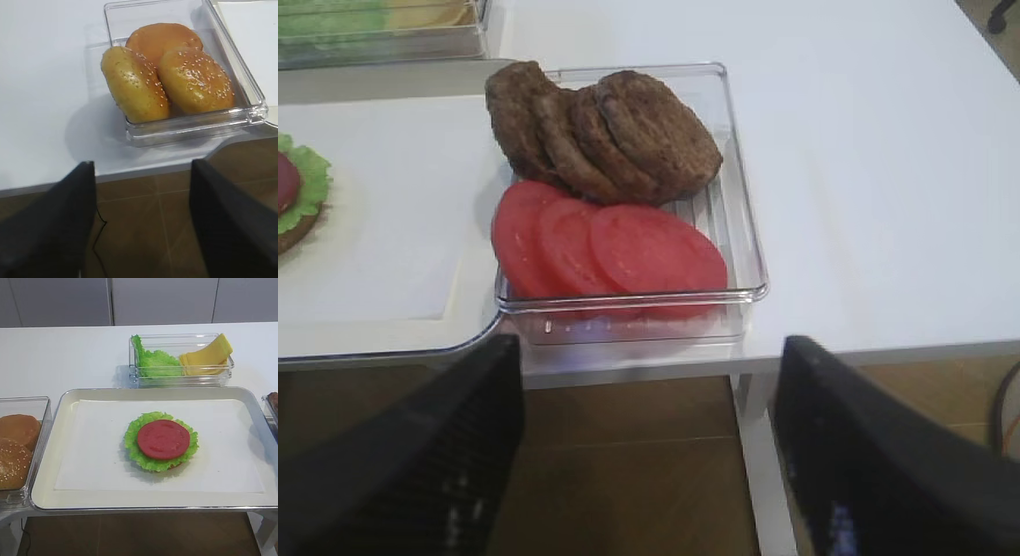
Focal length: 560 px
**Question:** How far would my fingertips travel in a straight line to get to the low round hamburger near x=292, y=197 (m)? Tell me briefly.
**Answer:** About 0.315 m from the low round hamburger near x=292, y=197.

